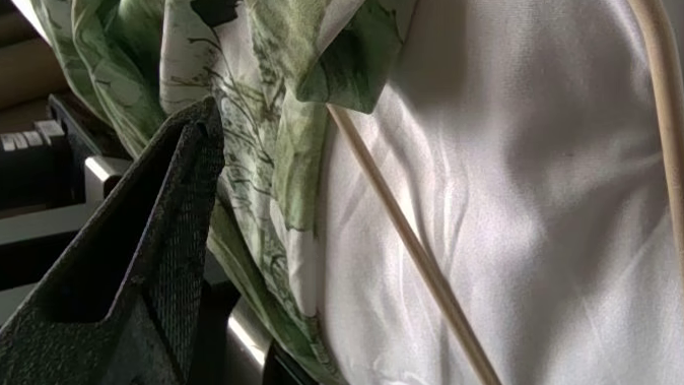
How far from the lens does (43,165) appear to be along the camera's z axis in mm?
783

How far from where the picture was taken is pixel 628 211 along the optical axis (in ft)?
0.37

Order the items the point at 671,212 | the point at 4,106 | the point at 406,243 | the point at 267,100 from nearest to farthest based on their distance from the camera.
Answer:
the point at 671,212
the point at 406,243
the point at 267,100
the point at 4,106

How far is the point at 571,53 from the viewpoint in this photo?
0.354ft

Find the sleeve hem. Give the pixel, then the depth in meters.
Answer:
[322,10], 0.139 meters

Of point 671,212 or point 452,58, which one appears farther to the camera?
point 452,58

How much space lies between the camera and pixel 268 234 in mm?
268

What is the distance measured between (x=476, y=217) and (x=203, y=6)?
0.433 ft

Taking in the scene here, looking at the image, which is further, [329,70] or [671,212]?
[329,70]

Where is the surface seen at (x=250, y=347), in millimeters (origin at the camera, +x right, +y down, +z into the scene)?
(-58, 99, 433)

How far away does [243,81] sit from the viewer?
0.768 ft

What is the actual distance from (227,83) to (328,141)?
0.06 m

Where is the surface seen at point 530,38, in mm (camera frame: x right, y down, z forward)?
(34, -28, 114)

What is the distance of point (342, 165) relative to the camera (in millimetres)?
201

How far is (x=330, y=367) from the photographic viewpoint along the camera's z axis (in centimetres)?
28.9

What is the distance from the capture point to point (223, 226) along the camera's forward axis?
318 mm

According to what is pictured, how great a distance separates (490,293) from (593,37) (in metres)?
0.07
